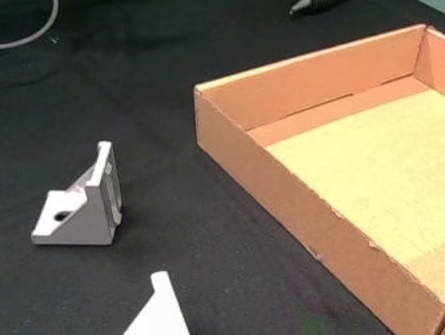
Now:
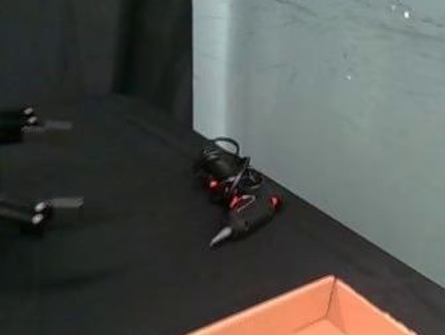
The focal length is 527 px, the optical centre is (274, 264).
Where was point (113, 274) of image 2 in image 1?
[196, 37]
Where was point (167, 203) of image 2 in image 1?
out of view
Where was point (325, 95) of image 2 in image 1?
out of view
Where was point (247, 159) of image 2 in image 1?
out of view
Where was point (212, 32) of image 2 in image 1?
out of view
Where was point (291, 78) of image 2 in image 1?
out of view
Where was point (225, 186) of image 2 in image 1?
out of view
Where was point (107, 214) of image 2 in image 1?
out of view
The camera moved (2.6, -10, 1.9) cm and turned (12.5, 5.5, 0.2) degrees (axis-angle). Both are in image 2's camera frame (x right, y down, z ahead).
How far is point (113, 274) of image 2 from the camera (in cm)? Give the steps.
Same point in image 1: (196, 37)
Lens distortion: small
Corrected for the turn = (196, 37) rotated by (-12.5, -5.5, -0.2) degrees = (150, 161)
Disparity in y = 161 - 274 = -113 px
Pixels from centre = 161 - 264 = -103 px
Depth = (focal length · move down - pixels from centre · move ahead) / disparity = (527 · (-10) - (-103) · 1.9) / (-113) = (-5270 - (-195.7)) / (-113) = -5074.3 / (-113) = 44.9 cm
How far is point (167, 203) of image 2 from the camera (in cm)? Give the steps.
Same point in image 1: out of view, so can't triangulate
Depth by eye ≈ 55.6 cm
